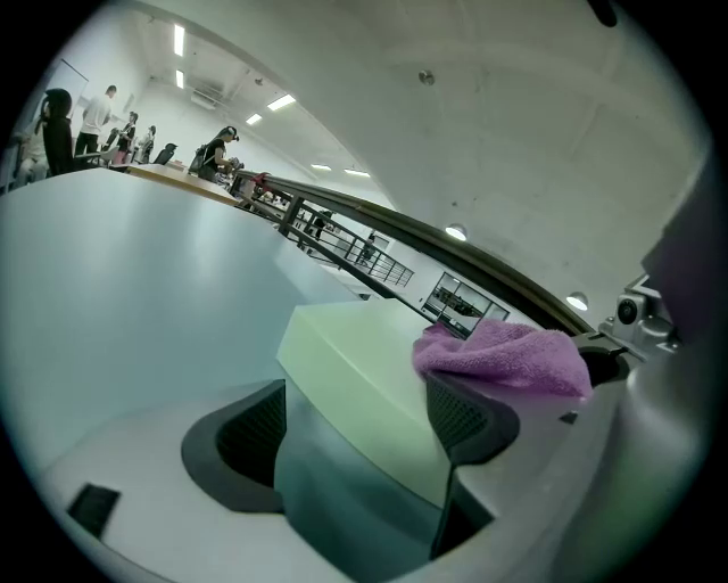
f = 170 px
1. What is the distance between the camera and point <386, 155> (feet)?
~8.8 feet
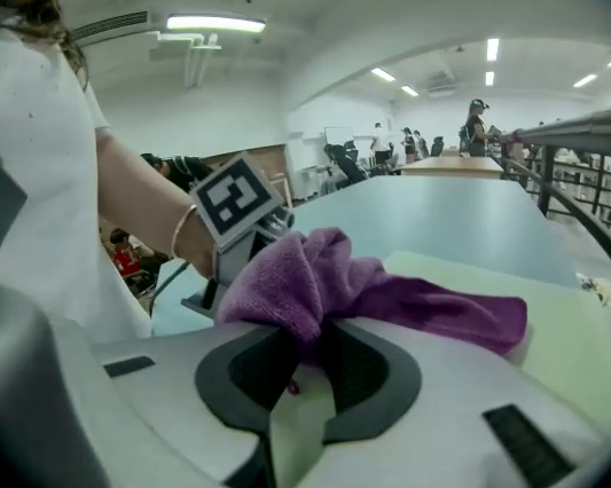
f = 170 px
2. What is the distance between the camera and point <290, 112> (feet)?
~10.6 feet
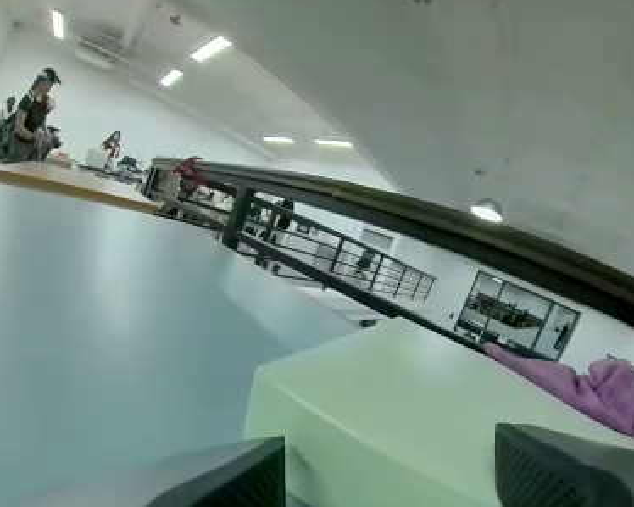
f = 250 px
3. What is the distance between the camera and point <577, 236> (feet)?
~11.5 feet
